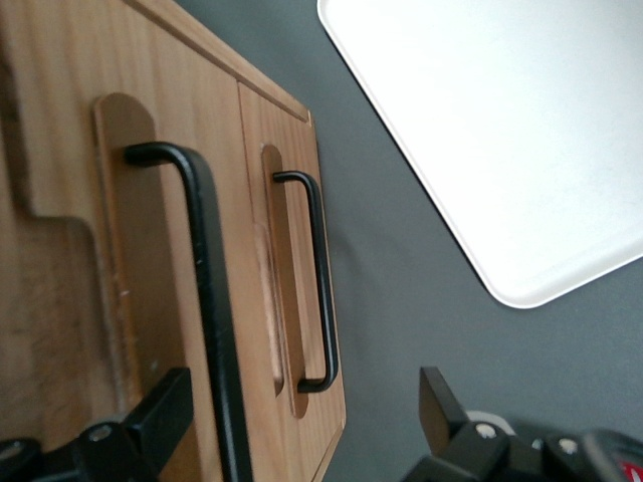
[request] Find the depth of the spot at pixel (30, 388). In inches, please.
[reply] 4 inches from the camera.
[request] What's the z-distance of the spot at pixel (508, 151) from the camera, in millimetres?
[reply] I'd say 357 millimetres.
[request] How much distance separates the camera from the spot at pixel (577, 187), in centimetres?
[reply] It's 34 centimetres away.
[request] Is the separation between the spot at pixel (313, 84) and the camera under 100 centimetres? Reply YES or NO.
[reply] YES
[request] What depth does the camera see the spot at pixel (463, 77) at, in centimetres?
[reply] That's 36 centimetres.
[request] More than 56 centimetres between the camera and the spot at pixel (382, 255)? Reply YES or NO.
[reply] NO
